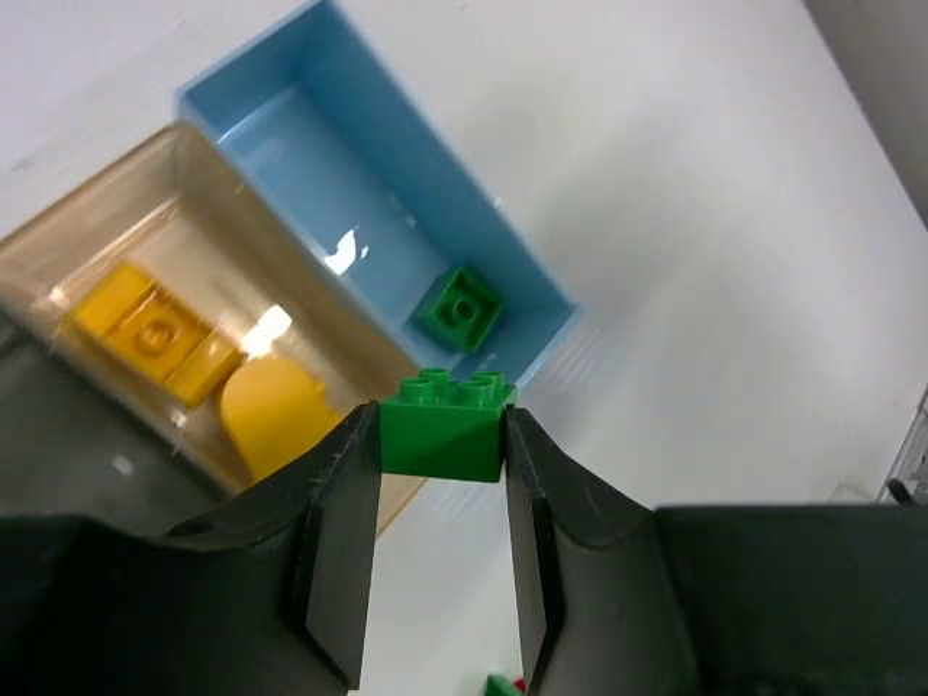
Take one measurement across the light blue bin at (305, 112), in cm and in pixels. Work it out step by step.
Actual size ≈ 16.5 cm
Edge pixels: (245, 46), (511, 379)
Apparent size = sqrt((511 - 245)^2 + (379 - 46)^2) = 426 px
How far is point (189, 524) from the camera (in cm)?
7.6
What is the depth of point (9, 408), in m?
0.221
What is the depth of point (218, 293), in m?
0.257
